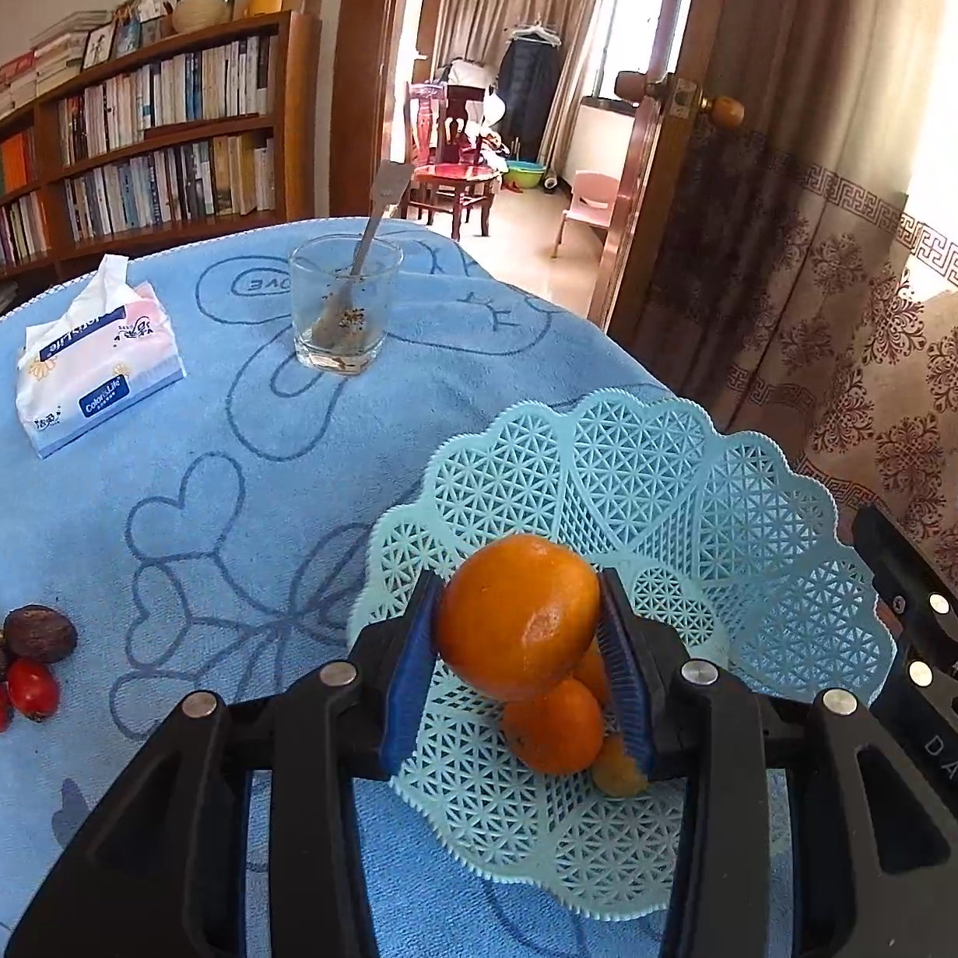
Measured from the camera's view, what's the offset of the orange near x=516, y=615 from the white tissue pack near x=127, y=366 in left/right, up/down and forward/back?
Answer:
9.7 in to the right, 3.6 in down, 4.9 in back.
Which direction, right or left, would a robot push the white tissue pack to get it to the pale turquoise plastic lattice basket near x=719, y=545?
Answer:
Right.
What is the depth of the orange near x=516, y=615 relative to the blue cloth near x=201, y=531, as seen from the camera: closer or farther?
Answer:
Closer.
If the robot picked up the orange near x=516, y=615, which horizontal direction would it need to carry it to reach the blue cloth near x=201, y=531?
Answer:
Left.
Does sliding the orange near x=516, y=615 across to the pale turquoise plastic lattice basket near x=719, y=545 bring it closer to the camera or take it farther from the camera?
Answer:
Farther.
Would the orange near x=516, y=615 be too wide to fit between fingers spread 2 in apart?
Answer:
No.
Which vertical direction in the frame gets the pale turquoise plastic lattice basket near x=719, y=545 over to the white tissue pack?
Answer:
Up.
